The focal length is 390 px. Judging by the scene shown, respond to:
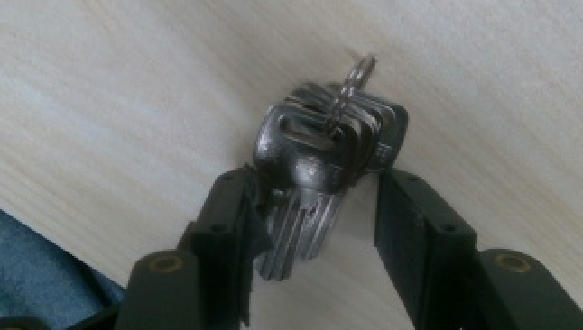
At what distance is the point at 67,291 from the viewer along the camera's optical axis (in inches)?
7.46

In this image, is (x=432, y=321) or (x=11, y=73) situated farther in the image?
(x=11, y=73)

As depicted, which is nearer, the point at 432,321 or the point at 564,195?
the point at 432,321

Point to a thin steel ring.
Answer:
(356, 74)

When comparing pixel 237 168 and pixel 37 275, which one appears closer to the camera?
pixel 237 168

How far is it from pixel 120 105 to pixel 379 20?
68 millimetres

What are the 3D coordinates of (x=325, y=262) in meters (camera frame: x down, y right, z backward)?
(0.029, 0.010, -0.118)

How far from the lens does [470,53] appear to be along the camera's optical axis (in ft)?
0.300

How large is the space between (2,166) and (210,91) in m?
0.067

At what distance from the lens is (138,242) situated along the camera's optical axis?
0.387 ft

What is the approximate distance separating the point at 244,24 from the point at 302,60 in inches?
0.62

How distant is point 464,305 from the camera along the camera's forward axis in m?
0.070

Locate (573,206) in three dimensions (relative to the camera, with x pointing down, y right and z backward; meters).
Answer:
(0.011, 0.074, -0.105)

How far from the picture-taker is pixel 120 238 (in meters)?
0.118

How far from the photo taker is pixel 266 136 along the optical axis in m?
0.099

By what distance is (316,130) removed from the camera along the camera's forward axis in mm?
92

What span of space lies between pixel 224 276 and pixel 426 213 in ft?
0.125

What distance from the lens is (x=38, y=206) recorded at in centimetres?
11.6

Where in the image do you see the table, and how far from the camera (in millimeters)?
(78, 64), 98 millimeters
